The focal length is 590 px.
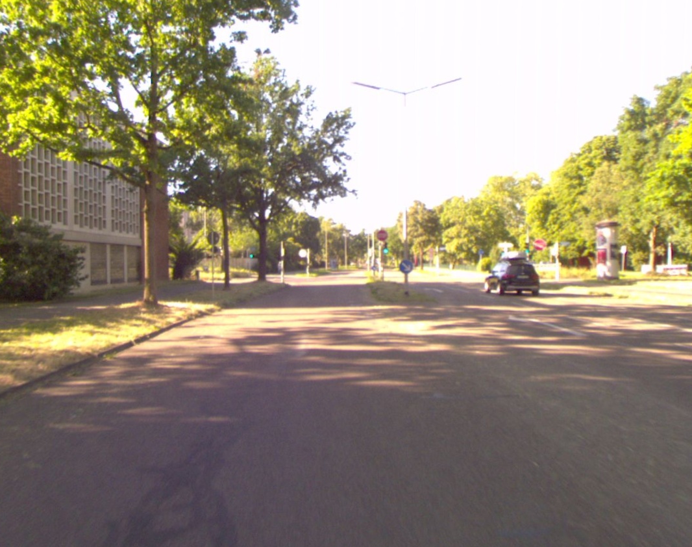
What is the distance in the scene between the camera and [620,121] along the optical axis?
111ft

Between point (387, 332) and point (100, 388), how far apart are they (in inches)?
292

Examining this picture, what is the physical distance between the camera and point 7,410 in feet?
22.9

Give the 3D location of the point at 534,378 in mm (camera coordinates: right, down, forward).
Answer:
(2563, 1449, 8372)

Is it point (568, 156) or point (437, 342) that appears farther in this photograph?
point (568, 156)

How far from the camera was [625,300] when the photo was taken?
26.6 m

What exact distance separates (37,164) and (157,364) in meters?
19.6

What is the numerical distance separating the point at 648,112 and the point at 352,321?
25.6m

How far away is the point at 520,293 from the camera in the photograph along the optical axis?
3056 centimetres

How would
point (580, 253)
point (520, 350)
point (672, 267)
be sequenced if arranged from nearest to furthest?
point (520, 350)
point (672, 267)
point (580, 253)

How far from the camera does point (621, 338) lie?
13.3 metres

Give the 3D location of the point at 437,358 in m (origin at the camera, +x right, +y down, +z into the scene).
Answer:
(1.50, 1.43, 10.17)

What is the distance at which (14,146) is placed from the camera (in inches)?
788

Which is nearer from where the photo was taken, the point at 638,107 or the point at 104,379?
the point at 104,379

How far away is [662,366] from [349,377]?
5.09 metres

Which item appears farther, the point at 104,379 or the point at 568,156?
the point at 568,156

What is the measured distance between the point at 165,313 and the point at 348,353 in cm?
876

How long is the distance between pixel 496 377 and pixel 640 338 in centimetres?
626

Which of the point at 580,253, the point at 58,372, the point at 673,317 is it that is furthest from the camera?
the point at 580,253

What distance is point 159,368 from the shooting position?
31.8ft

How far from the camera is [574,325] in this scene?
52.1 ft

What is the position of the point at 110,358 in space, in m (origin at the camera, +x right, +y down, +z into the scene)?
(-4.41, 1.57, 10.64)

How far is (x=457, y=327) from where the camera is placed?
14.7 m
